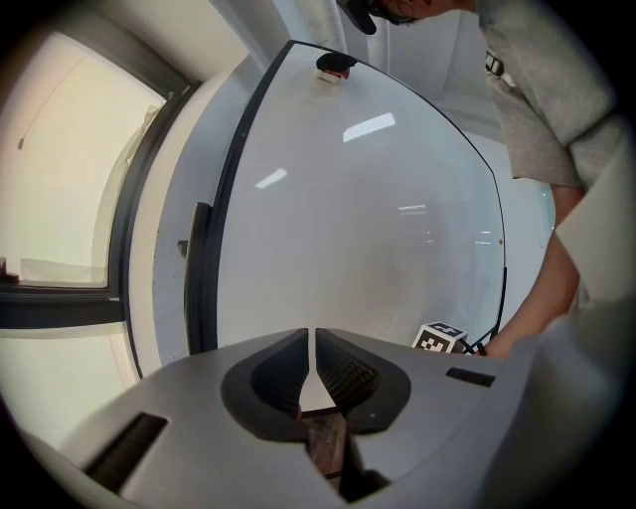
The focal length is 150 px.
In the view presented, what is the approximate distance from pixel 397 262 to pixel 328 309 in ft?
0.446

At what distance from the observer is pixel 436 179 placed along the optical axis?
0.271 meters

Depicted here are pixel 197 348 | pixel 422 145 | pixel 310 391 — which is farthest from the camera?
pixel 422 145

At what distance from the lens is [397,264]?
23.0 centimetres

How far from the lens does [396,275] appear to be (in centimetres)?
22.9

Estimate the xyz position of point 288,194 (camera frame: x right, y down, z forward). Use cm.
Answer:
(-3.7, -7.9, 18.7)

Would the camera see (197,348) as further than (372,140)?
No

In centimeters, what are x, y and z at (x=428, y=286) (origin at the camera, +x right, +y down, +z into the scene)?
(22.0, 6.5, 25.0)

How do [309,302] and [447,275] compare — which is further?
[447,275]

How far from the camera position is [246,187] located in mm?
174

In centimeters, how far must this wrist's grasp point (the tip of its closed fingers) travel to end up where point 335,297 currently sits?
9.4

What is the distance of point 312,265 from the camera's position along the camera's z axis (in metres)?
0.194

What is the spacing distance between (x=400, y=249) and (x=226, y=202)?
0.888ft

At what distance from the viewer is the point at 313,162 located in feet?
0.647

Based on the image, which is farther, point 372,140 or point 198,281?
point 372,140

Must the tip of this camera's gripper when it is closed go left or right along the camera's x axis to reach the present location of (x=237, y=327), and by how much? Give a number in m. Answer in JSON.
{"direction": "left", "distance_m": 0.110}

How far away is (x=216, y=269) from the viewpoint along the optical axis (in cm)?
16.1

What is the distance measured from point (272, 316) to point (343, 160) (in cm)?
24.8

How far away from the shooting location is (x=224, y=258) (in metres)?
0.165

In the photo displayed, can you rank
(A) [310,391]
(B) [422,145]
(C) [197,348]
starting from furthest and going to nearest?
1. (B) [422,145]
2. (A) [310,391]
3. (C) [197,348]

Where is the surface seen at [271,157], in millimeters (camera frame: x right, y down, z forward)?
(-63, -134, 182)

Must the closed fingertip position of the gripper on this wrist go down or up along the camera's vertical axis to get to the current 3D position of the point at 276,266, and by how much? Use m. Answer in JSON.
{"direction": "up", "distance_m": 0.037}

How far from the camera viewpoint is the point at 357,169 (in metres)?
0.215

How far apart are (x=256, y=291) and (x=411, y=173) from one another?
34.3 cm

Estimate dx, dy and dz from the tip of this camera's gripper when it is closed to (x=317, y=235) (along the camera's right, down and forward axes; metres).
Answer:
(-0.007, -0.078, 0.086)

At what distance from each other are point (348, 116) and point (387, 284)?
0.308m

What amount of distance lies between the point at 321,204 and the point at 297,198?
0.109ft
